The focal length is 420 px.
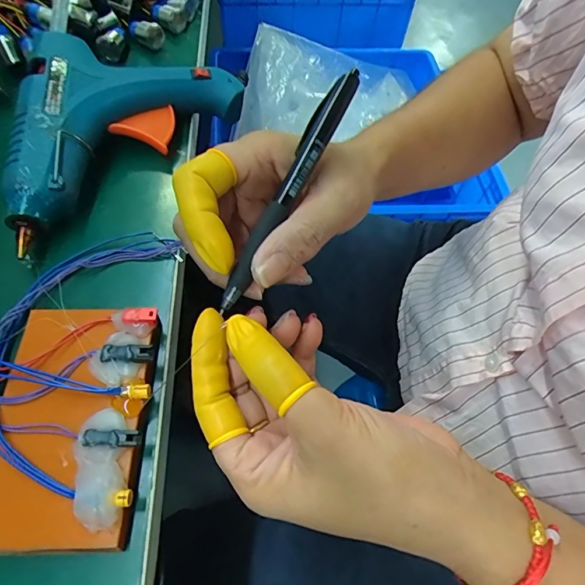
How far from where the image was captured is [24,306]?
0.238 metres

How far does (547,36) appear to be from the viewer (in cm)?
28.8

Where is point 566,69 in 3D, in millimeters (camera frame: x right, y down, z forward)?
(185, -151, 290)

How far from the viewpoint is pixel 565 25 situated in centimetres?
27.5

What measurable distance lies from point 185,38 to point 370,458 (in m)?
0.424

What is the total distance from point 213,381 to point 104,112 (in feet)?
0.715

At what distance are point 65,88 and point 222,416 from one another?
0.805 ft

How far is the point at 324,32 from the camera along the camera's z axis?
107.5 centimetres

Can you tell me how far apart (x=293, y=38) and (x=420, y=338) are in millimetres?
648

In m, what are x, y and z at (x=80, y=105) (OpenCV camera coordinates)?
(-0.146, -0.129, 0.289)

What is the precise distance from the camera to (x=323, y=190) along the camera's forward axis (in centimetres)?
21.8

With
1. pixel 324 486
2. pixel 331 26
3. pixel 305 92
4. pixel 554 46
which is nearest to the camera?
pixel 324 486

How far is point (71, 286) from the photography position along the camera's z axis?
0.871 ft

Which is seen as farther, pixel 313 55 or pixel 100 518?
pixel 313 55

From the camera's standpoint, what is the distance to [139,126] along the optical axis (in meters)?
0.312

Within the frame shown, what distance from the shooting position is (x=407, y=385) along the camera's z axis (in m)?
0.381

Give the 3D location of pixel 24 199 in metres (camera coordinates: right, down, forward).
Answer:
(-0.164, -0.056, 0.254)

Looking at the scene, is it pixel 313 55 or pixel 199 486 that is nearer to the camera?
pixel 199 486

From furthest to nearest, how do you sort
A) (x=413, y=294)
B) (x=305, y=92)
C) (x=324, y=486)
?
(x=305, y=92) → (x=413, y=294) → (x=324, y=486)

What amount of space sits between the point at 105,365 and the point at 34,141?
161 mm

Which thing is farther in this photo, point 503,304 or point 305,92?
point 305,92

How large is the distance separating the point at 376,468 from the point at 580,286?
132 mm

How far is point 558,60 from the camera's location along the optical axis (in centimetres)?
29.1
